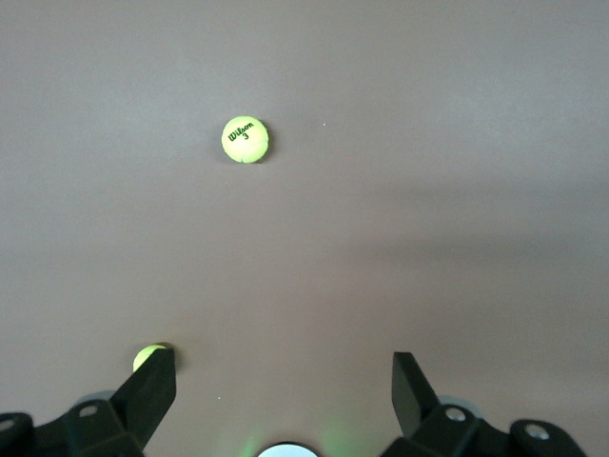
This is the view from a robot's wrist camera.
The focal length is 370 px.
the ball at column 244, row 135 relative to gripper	0.081 metres left / 0.168 metres up / 0.378 metres forward
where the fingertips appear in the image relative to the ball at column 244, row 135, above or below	below
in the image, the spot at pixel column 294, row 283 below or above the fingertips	above
